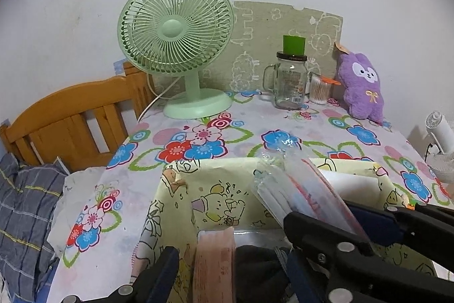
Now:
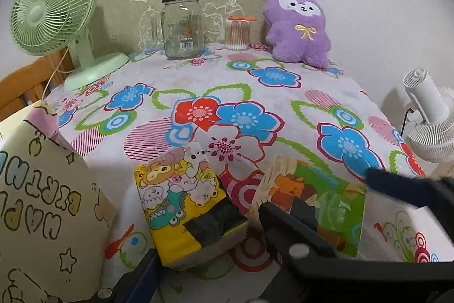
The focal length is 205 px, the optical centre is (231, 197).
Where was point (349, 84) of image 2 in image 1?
[399, 137]
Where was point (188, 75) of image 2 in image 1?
[312, 129]
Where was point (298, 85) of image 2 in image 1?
[379, 143]
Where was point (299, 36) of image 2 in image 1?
[368, 99]
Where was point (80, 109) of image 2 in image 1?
[230, 143]
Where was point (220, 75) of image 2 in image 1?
[333, 131]
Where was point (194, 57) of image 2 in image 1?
[298, 109]
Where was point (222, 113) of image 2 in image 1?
hidden
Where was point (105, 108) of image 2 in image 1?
[266, 148]
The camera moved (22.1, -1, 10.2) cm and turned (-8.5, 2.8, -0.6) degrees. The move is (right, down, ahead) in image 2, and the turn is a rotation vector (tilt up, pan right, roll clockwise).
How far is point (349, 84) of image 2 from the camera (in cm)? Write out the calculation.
Match in image 1: (399, 137)
Lens distortion: too large to triangulate
Depth by eye ~ 29.2 cm
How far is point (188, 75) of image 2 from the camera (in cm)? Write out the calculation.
Match in image 1: (312, 129)
Lens distortion: too large to triangulate
Depth by eye ~ 27.0 cm
